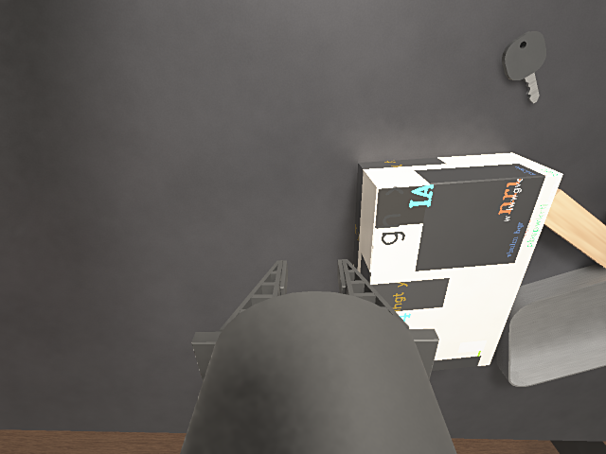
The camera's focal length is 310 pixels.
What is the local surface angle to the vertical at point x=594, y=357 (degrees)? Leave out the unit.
0

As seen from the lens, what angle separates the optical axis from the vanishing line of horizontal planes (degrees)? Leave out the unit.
60

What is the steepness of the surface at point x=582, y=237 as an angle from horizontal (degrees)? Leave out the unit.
0

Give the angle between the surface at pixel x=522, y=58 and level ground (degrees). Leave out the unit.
0

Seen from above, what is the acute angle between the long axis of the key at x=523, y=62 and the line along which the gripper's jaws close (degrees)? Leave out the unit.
60

